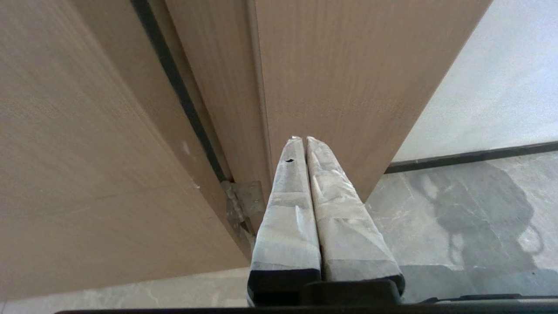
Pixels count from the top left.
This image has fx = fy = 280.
Determine whether the point at [48, 272] is positioned at a distance of less than 79 cm from the camera. Reply YES or NO.
Answer:
YES
Which sits closer to the camera, the point at [523, 240] or the point at [46, 236], in this frame?
Answer:
the point at [46, 236]
What is the depth value of the point at [77, 230], in centimetres? Round it.
Answer:
about 36 cm
Which object has the greater depth, the point at [372, 164] or the point at [314, 121]?
Answer:
the point at [372, 164]
Distance of the point at [77, 230] relative to the point at [314, 121], in centimetres? Round it.
Answer:
about 33 cm
